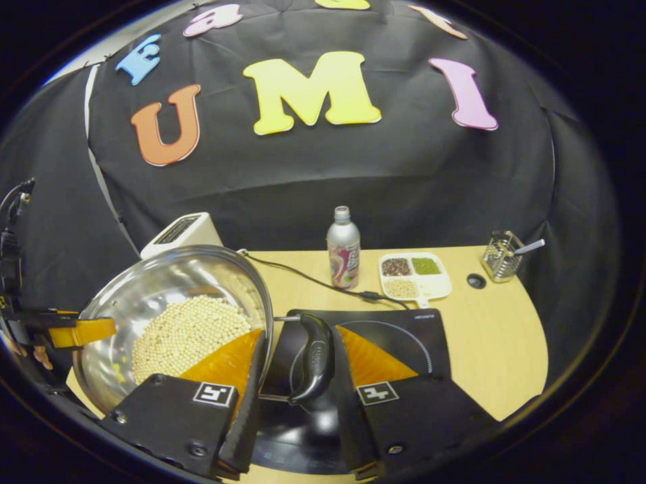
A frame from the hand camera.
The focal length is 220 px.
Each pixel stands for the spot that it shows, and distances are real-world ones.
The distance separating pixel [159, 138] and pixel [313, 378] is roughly 33 in.
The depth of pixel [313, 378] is 4 in.
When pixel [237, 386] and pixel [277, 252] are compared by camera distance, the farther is pixel [277, 252].
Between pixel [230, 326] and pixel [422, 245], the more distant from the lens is pixel [422, 245].
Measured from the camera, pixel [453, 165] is 21 in away.
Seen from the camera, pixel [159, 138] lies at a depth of 20 in.
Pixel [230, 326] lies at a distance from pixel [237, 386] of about 7 in.
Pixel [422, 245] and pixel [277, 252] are 19 in apart.
